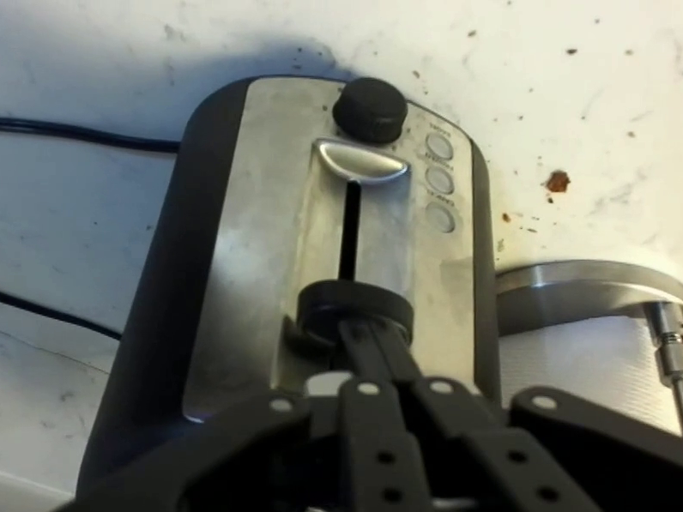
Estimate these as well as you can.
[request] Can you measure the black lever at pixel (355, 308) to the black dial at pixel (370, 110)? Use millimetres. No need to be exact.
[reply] 95
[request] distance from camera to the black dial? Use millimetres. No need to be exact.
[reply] 234
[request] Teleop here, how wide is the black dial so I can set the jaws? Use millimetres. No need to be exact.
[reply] 26
